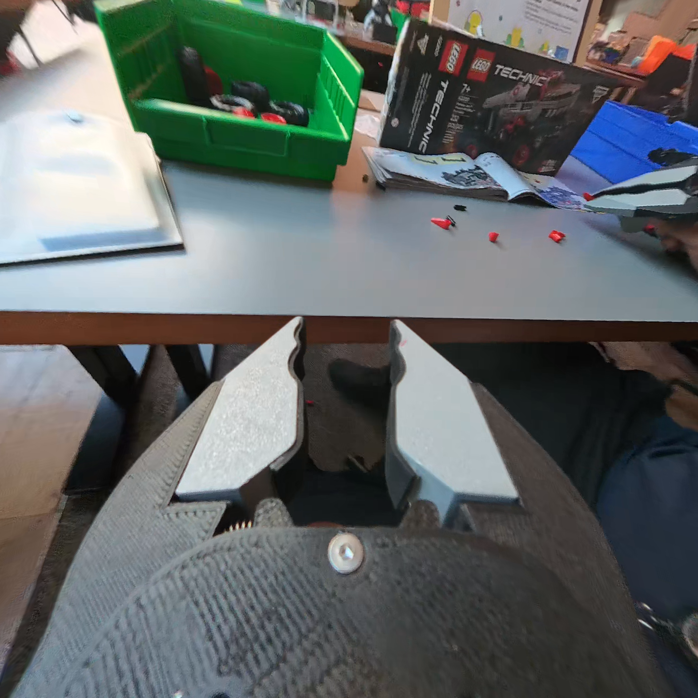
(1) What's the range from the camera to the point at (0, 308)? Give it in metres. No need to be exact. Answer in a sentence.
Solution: From the viewpoint of this photo, the point at (0, 308) is 0.16 m away.
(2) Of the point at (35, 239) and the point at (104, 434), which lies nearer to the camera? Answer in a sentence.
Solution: Of the point at (35, 239) and the point at (104, 434), the one in front from the camera's view is the point at (35, 239).
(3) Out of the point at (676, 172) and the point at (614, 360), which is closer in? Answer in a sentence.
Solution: Between the point at (676, 172) and the point at (614, 360), the lens is nearest to the point at (676, 172).
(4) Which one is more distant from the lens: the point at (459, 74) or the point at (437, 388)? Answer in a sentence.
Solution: Of the pair the point at (459, 74) and the point at (437, 388), the one farther out is the point at (459, 74).
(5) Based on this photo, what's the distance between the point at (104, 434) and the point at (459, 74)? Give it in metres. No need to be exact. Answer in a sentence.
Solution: distance from the point at (104, 434) to the point at (459, 74) is roughly 1.02 m
